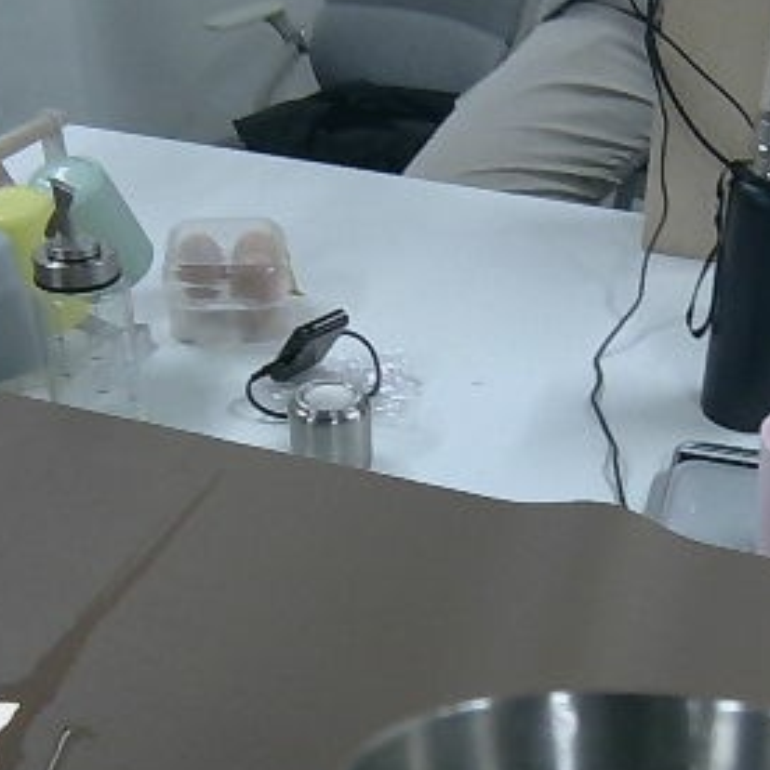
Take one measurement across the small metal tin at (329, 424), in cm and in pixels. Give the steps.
True span ≈ 5.2 cm
Endpoints: (291, 424), (369, 424)
Span in the image = 369 - 291 = 78 px
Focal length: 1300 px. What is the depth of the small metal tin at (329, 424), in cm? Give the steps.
Distance = focal length * true span / span in the image = 1300 * 5.2 / 78 = 86.7 cm
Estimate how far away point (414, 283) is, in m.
1.159
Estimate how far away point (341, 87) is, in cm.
237.4
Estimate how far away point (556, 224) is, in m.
1.280
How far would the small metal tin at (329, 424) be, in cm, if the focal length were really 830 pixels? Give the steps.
Distance = focal length * true span / span in the image = 830 * 5.2 / 78 = 55.3 cm
